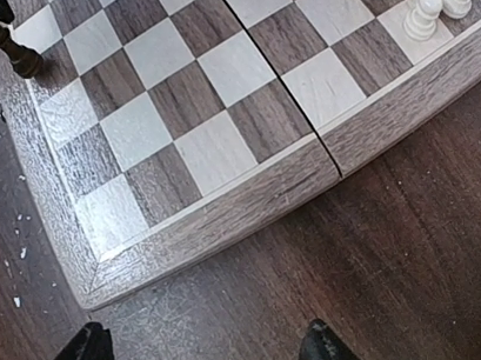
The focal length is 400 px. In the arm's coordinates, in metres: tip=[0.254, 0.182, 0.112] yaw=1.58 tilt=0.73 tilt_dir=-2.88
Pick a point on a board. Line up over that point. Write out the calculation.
Board: pixel (232, 71)
Where the gripper would land: (249, 292)
Offset right in the picture ≈ 0.000 m
Offset up in the picture ≈ 0.106 m
Picture right, in the arm's axes = (cos(yaw), sin(yaw)) = (cos(1.58), sin(1.58)) = (-0.009, 1.000)
Picture up, in the arm's axes = (-sin(yaw), cos(yaw)) = (-1.000, -0.009)
Move = offset right × picture right + offset up × picture up = 0.000 × (-0.009, 1.000) + 0.106 × (-1.000, -0.009) = (-0.106, -0.001) m
Goal = tip + move = (0.254, 0.182) + (-0.106, -0.001) = (0.148, 0.181) m
Distance to move = √((-0.106)² + (-0.001)²) = 0.106 m
Already lined up (within 0.02 m)? 0.106 ≥ 0.02, so no
